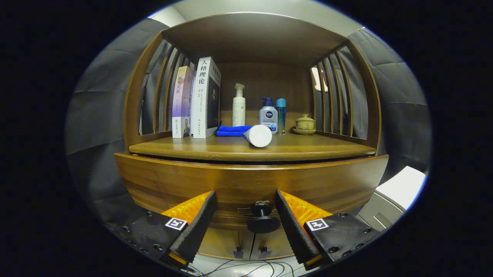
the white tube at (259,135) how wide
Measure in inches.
1.6 in

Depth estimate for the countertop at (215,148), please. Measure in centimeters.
19.3 cm

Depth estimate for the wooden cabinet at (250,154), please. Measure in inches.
6.7 in

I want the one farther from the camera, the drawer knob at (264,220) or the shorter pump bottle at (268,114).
The shorter pump bottle

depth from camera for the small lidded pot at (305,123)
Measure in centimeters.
39.7 cm

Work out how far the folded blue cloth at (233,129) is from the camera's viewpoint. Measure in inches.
13.5 in

